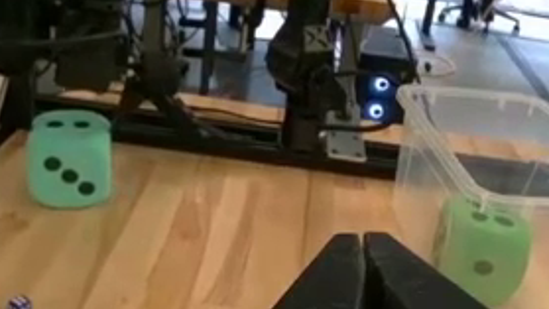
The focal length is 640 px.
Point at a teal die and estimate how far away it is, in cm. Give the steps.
Location: (69, 140)
Edge pixels: (68, 111), (68, 207)
Size in pixels = 207 − 111 = 96 px
Real size ≈ 10.3 cm
Distance from the camera = focal length × real size ÷ size in pixels = 640 × 10.3 ÷ 96 = 68.7 cm
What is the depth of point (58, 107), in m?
0.844
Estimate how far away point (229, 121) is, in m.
0.883
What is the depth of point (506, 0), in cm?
464.9
